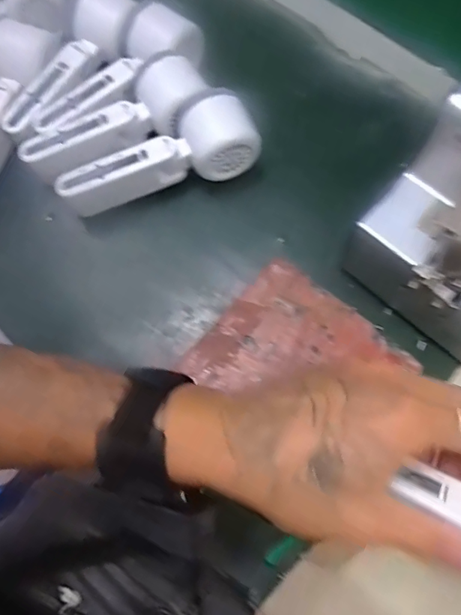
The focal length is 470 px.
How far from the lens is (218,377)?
1.061 feet

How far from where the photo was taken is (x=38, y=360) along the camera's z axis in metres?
0.251

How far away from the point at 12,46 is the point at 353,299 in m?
0.370

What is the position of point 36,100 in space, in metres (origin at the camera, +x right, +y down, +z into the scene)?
(-0.165, -0.177, 0.402)

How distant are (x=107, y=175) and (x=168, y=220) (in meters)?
0.068

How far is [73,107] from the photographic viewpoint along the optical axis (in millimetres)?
400

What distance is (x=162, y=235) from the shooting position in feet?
1.387

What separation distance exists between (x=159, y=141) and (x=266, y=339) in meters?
0.181

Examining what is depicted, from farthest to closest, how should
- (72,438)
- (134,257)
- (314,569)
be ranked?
(134,257)
(314,569)
(72,438)

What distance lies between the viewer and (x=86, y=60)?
409 mm

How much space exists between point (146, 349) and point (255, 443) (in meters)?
0.173

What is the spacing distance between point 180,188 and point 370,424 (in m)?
0.280

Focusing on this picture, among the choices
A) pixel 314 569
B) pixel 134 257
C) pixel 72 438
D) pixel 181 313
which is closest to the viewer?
pixel 72 438

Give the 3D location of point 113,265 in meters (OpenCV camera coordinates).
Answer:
(-0.105, -0.038, 0.425)

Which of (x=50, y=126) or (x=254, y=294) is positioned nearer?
(x=254, y=294)

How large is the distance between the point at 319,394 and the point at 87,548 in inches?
13.28

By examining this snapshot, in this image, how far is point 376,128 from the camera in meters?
0.432

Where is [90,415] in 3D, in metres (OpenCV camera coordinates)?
(-0.069, 0.053, 0.231)

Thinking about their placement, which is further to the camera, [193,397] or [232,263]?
[232,263]

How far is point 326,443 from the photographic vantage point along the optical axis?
20.6cm

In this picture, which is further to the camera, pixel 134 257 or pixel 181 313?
pixel 134 257

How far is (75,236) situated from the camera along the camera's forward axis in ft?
1.375

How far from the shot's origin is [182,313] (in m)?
0.378
